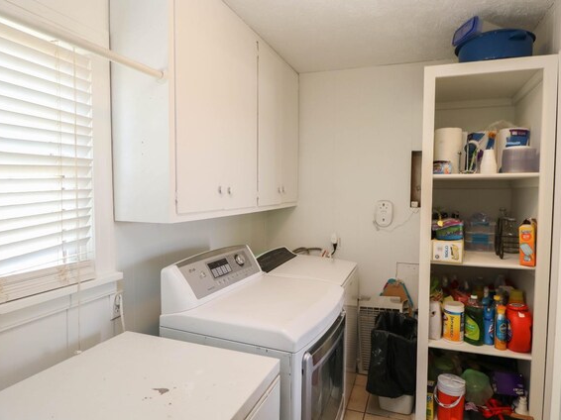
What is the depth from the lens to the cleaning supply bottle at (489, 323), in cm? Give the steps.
Edge pixels: (490, 301), (489, 345)
Physical size parallel to the image plane ≈ 23.4 cm
Size in pixels = sqrt((490 - 489)^2 + (345 - 301)^2) = 44 px
Focal length ≈ 320 px
Depth = focal length * physical size / size in pixels = 320 * 23.4 / 44 = 170.2 cm
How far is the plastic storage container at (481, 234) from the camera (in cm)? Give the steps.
Edge pixels: (464, 236), (494, 236)
Physical size parallel to the image plane ≈ 17.8 cm
Size in pixels = 494 - 464 = 30 px
Depth = focal length * physical size / size in pixels = 320 * 17.8 / 30 = 189.9 cm
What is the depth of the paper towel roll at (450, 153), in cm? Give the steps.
Edge pixels: (452, 127), (451, 173)
Physical size parallel to the image plane ≈ 24.9 cm
Size in pixels = sqrt((452 - 451)^2 + (173 - 127)^2) = 46 px
Depth = focal length * physical size / size in pixels = 320 * 24.9 / 46 = 173.2 cm
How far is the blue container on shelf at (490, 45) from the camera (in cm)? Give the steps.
Edge pixels: (456, 48), (535, 41)
Physical size parallel to the image plane ≈ 39.2 cm
Size in pixels = sqrt((535 - 456)^2 + (48 - 41)^2) = 79 px
Depth = focal length * physical size / size in pixels = 320 * 39.2 / 79 = 158.8 cm
